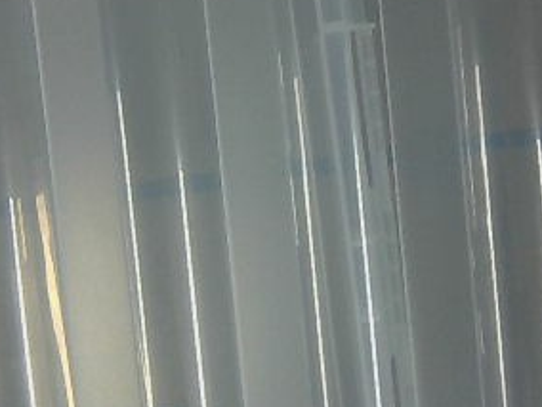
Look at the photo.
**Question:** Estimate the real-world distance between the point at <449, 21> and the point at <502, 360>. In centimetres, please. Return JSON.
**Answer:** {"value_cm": 19.0}

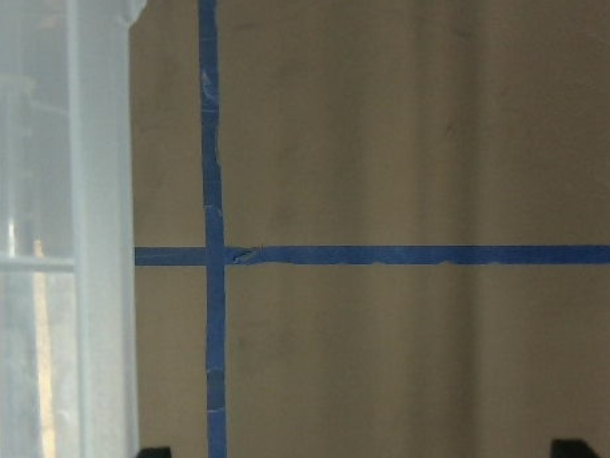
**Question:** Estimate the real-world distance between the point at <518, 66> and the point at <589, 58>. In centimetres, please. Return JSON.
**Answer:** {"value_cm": 3.6}

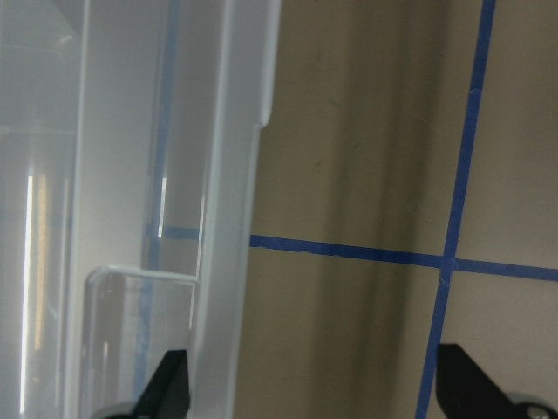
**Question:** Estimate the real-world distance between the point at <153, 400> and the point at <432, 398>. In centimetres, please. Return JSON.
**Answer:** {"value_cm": 29.7}

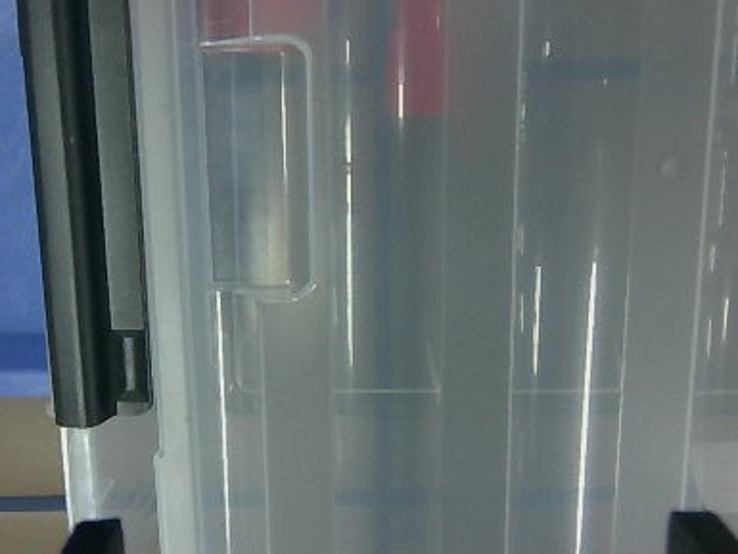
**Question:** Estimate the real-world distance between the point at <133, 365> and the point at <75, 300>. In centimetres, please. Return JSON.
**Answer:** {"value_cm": 3.0}

